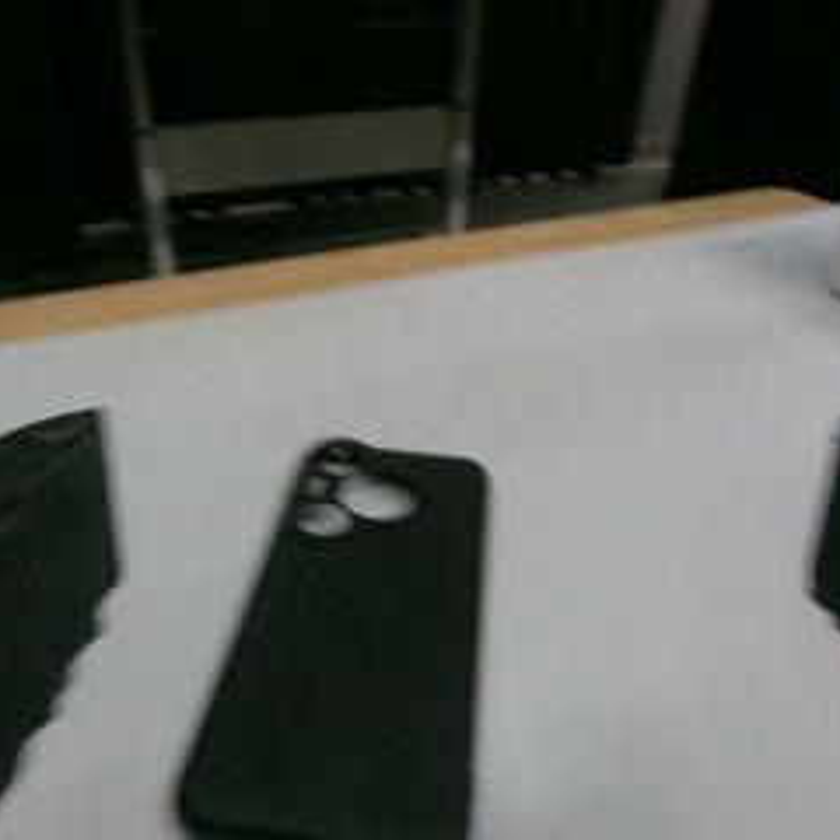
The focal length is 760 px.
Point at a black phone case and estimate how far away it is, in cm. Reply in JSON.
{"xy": [330, 757], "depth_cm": 20.2}
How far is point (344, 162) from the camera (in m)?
1.830
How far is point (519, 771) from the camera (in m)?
0.213
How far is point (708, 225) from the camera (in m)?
0.604
